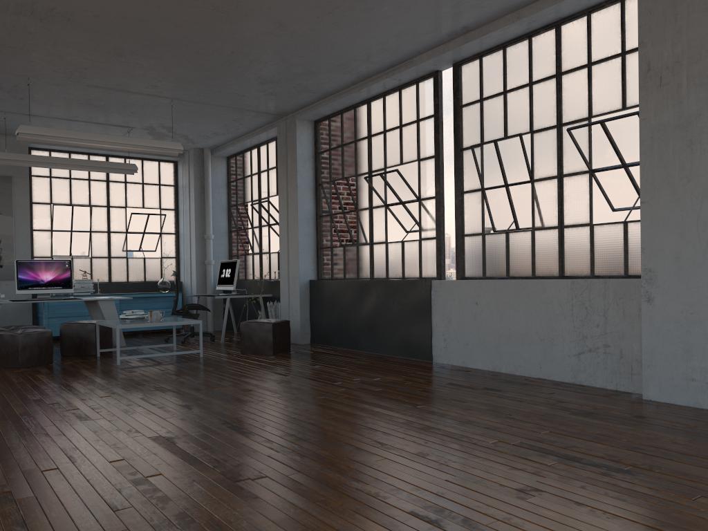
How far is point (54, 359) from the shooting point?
746 cm

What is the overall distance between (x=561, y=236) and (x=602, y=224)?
1.33 ft

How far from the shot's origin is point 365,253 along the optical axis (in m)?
7.86

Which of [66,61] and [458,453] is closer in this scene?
[458,453]

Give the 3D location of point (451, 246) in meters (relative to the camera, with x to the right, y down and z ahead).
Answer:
(6.35, -2.36, 40.06)

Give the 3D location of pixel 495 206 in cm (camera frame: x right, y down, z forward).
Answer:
(142, -77, 616)

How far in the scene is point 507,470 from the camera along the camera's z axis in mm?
2958

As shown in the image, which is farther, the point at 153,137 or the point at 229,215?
the point at 229,215

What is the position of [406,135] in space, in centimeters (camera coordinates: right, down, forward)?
(61, -171, 716)

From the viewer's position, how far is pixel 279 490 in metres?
2.74

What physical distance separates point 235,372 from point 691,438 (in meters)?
4.13

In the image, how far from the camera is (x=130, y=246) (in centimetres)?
1130

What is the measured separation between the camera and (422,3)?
17.1ft

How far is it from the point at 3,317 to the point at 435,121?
7405mm

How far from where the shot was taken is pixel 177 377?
595 centimetres

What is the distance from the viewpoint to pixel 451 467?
3019 mm

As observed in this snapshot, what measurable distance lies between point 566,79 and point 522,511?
4.16m

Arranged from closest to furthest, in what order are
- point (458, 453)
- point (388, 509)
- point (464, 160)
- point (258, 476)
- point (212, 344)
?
point (388, 509)
point (258, 476)
point (458, 453)
point (464, 160)
point (212, 344)

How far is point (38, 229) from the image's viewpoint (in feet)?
33.5

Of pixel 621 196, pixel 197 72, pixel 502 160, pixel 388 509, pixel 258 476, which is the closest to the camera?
pixel 388 509

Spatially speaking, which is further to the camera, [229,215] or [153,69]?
[229,215]

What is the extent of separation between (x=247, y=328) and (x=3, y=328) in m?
2.85

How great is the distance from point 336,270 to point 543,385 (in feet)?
12.7
